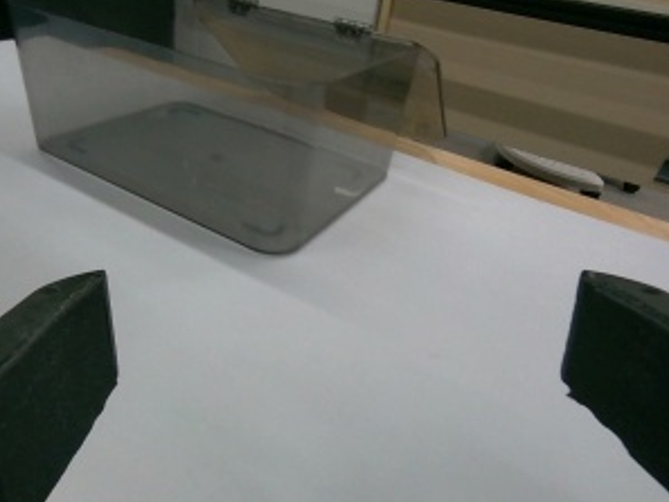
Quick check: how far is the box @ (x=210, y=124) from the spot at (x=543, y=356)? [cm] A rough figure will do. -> ~20 centimetres
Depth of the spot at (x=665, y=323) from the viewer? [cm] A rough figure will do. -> ~8 centimetres
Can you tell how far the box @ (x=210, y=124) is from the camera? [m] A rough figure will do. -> ~0.25 metres
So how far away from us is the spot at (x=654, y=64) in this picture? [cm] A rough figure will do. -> ~117 centimetres
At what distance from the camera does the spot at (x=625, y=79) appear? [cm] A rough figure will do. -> ~121 centimetres
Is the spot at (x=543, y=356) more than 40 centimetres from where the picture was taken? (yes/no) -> no
